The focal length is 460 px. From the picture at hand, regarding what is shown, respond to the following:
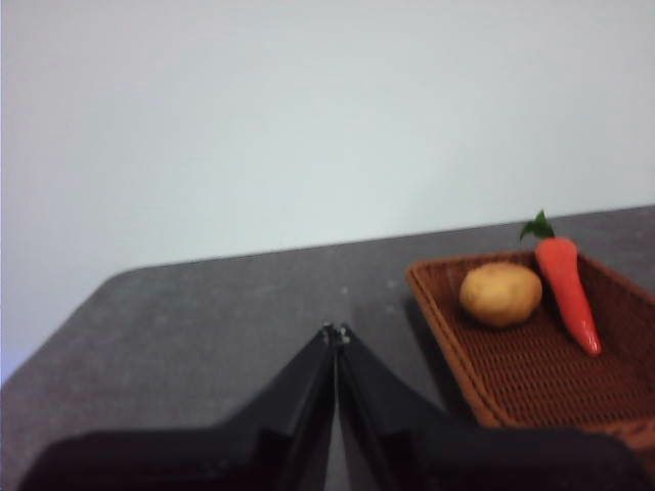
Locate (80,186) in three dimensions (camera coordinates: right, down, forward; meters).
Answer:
(-0.391, -0.092, 0.717)

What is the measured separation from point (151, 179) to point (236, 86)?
0.20 m

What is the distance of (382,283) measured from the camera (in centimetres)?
62.6

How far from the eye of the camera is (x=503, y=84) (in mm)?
730

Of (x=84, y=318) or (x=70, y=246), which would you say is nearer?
(x=84, y=318)

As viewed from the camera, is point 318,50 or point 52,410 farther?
point 318,50

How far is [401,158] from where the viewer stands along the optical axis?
75.4 centimetres

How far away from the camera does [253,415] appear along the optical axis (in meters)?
0.08

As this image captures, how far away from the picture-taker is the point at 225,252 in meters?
0.78

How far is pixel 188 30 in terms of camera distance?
0.66m

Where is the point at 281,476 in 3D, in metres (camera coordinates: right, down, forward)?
(-0.008, 0.034, 0.068)

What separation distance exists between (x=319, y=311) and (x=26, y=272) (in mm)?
515

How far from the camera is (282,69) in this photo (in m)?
0.69

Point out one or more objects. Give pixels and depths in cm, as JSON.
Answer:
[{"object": "wicker basket", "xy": [532, 380], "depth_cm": 39.0}]

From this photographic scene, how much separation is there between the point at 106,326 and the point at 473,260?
45.1 centimetres

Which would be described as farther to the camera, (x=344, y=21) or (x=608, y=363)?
(x=344, y=21)

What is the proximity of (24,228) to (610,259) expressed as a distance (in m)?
0.87

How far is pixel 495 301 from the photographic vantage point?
443 mm
